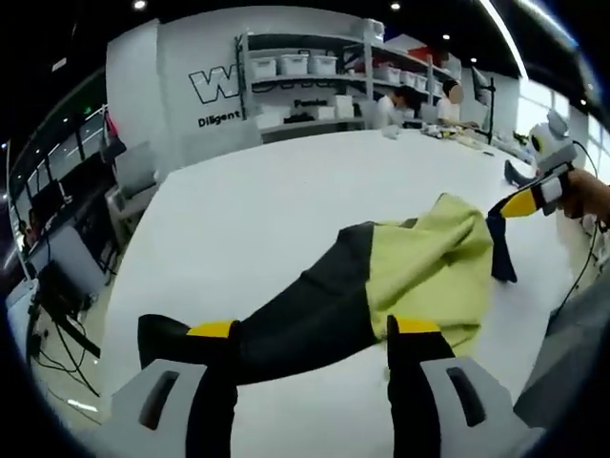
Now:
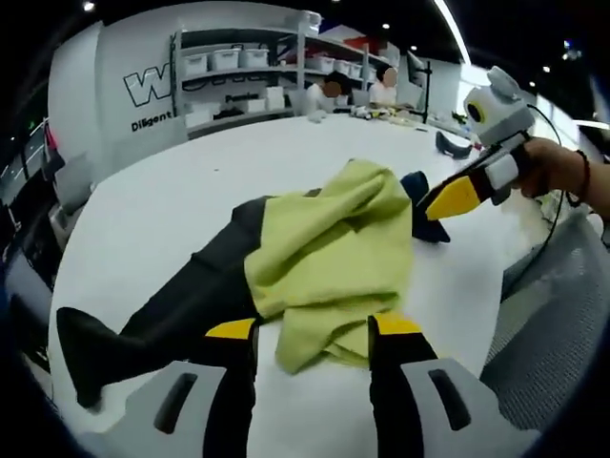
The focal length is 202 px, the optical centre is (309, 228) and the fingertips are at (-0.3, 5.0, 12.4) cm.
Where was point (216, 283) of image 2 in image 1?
[334, 305]
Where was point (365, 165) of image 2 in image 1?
[457, 203]
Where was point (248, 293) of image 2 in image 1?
[367, 317]
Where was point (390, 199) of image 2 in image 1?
[479, 240]
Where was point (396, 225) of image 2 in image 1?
[479, 263]
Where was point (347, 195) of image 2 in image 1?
[448, 233]
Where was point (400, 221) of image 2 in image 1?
[483, 260]
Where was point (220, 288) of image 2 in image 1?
[338, 310]
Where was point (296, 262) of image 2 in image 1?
[405, 292]
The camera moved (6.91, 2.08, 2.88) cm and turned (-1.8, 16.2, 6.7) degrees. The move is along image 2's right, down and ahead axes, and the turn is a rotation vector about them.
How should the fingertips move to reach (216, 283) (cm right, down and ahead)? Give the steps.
In image 1: (334, 305)
Lens distortion: too large to triangulate
Depth by eye ≈ 17.7 cm
Right of the camera ≈ -9.0 cm
Down from the camera ≈ 5.4 cm
From the fingertips = (right, down, depth) − fingertips = (-9.0, 5.4, 17.7) − (-0.3, 5.0, 12.4) = (-8.7, 0.4, 5.3) cm
Is that point where the fingertips would close? no
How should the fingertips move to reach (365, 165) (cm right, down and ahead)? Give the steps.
In image 1: (457, 203)
Lens distortion: too large to triangulate
Depth by eye ≈ 28.4 cm
Right of the camera ≈ 8.4 cm
Down from the camera ≈ -9.4 cm
From the fingertips = (right, down, depth) − fingertips = (8.4, -9.4, 28.4) − (-0.3, 5.0, 12.4) = (8.7, -14.4, 16.0) cm
Is that point where the fingertips would close? no
